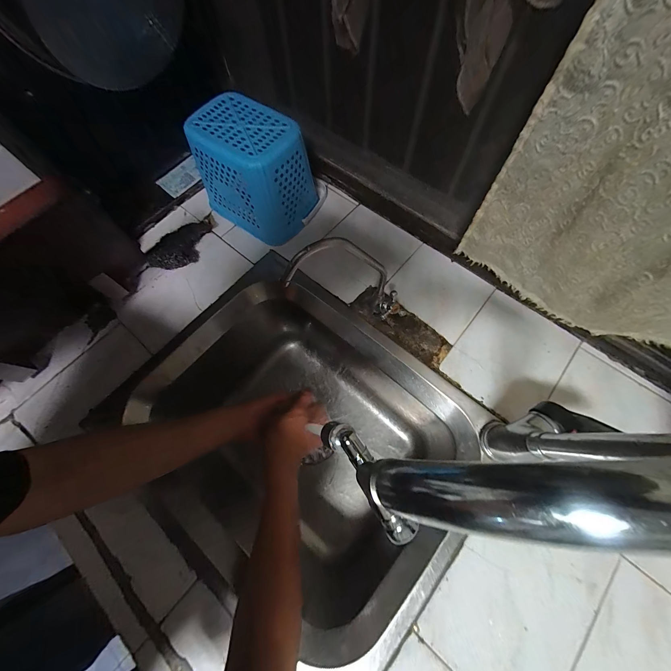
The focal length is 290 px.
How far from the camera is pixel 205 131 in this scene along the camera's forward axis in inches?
16.99

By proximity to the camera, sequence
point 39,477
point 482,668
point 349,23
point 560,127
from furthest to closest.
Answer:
point 349,23 → point 482,668 → point 39,477 → point 560,127

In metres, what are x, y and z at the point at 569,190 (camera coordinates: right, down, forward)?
(0.244, -0.151, 0.301)

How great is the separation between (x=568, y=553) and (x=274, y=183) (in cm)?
62.8

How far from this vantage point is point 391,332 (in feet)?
1.509

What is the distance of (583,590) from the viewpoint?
0.337 meters

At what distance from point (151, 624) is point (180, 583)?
0.047m

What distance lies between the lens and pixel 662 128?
0.226 m

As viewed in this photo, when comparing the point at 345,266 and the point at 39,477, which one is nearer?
the point at 39,477

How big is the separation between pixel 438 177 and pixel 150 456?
24.38 inches

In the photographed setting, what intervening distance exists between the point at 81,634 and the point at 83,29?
2.737 feet

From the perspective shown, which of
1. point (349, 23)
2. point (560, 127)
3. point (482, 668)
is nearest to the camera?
point (560, 127)

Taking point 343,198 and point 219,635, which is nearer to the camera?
point 219,635

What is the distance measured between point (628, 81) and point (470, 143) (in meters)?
0.275

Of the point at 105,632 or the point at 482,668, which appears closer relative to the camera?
the point at 482,668

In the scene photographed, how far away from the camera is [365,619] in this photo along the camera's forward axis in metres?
0.342

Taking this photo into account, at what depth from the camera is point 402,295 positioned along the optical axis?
49.6cm

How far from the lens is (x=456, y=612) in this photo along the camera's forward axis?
1.100ft

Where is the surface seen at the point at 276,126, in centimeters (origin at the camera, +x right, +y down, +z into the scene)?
(-8.8, -31.5, 43.3)

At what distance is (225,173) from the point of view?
1.452ft

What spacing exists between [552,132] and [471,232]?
0.135 m

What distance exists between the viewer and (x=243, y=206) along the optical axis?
1.618ft

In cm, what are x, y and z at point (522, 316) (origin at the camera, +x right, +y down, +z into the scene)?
(30.0, -3.0, 46.3)
